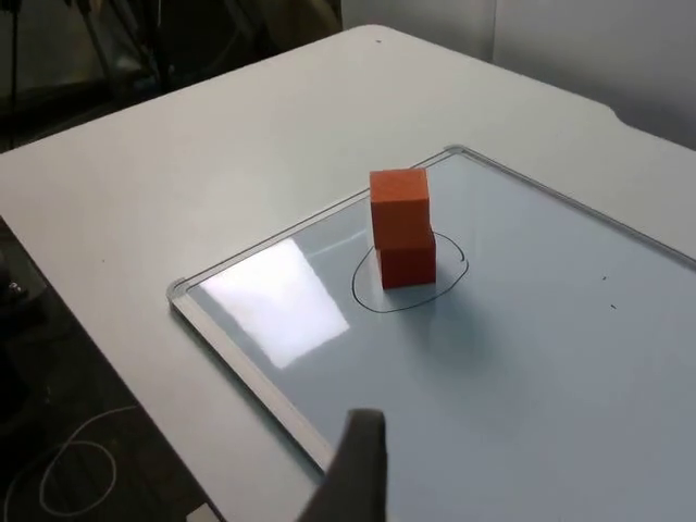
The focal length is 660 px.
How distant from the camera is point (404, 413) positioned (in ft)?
1.65

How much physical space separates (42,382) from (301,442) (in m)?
1.24

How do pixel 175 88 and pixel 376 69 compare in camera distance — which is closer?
pixel 376 69

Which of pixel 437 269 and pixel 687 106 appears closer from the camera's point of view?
pixel 437 269

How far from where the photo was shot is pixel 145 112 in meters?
0.95

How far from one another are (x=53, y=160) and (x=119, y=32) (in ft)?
6.21

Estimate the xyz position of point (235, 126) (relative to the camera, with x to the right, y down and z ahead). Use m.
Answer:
(-0.150, -0.207, 0.897)

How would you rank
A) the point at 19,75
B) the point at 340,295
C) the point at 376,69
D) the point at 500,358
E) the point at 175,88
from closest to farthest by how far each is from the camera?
the point at 500,358 → the point at 340,295 → the point at 376,69 → the point at 19,75 → the point at 175,88

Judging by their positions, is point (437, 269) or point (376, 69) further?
point (376, 69)

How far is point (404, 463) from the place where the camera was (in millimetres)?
469

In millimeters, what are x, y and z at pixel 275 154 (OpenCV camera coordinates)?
(-89, -157, 830)

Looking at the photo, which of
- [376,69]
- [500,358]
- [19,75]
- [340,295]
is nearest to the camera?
[500,358]

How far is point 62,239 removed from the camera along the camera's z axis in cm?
71.3

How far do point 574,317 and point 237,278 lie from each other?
1.018 feet

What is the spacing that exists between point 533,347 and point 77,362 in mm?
1299

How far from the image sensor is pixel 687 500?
0.43m

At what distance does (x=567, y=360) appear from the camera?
533mm

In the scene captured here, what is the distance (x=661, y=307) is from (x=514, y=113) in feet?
1.28

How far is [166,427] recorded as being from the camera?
50.9 cm

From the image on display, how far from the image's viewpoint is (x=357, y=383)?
0.53 metres

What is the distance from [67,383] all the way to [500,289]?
1222 millimetres

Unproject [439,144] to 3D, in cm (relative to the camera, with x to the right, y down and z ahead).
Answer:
(11.6, -17.0, 82.7)

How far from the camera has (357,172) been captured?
78.6cm
